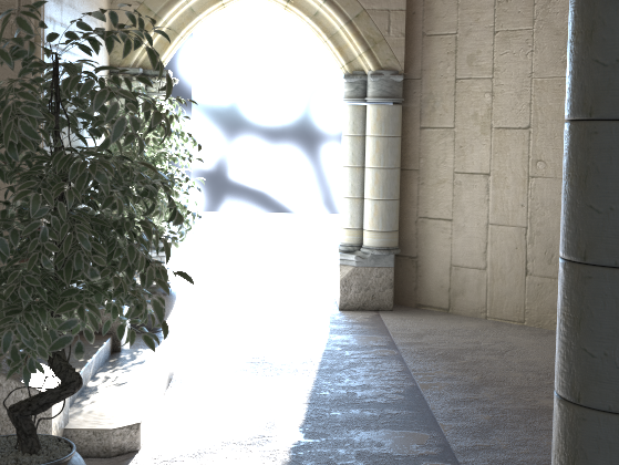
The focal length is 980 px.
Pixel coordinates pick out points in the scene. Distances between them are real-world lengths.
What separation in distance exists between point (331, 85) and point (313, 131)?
45cm

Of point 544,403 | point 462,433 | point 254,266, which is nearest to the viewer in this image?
point 462,433

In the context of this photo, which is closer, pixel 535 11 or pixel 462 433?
pixel 462 433

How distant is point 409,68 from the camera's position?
7.34 m

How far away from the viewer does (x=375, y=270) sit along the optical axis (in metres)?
7.21

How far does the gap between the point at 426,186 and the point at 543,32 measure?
1.43 meters

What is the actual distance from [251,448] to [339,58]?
398 centimetres

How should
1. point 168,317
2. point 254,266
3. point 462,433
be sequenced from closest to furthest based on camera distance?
1. point 462,433
2. point 168,317
3. point 254,266

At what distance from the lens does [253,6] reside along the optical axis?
887 centimetres

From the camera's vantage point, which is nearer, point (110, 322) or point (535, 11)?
point (110, 322)

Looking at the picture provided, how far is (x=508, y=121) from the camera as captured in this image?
6782 mm

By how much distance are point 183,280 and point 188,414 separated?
4.17 meters

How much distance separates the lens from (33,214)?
8.34 ft

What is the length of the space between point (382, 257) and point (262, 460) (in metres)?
3.51

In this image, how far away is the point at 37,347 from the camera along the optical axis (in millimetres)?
2686

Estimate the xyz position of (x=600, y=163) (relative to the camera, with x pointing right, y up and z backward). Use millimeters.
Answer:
(462, 110, -1546)

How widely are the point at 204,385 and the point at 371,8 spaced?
3329mm

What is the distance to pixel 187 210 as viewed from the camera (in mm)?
6012

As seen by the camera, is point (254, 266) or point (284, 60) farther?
point (254, 266)

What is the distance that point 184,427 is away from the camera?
424cm

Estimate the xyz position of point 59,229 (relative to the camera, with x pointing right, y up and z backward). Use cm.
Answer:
(-67, 1, -264)

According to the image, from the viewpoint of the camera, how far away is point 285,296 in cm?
784

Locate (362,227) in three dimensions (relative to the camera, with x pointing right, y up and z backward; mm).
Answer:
(399, 38, -7344)
